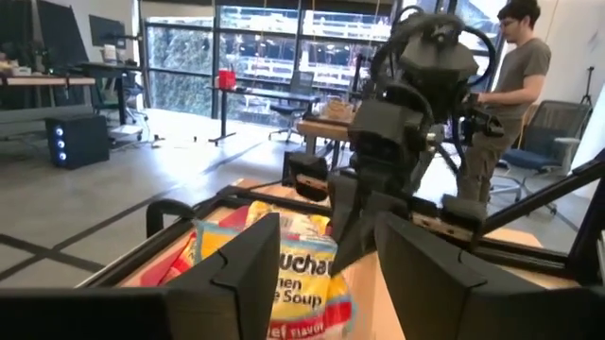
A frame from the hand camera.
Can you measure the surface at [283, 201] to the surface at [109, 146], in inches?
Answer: 136 in
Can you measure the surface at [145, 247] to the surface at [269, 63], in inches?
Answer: 177 in
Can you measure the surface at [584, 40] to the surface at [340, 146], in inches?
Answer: 123 in
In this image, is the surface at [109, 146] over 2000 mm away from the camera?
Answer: yep
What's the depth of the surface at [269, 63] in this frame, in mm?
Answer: 4625 mm
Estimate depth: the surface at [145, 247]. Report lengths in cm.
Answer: 50 cm
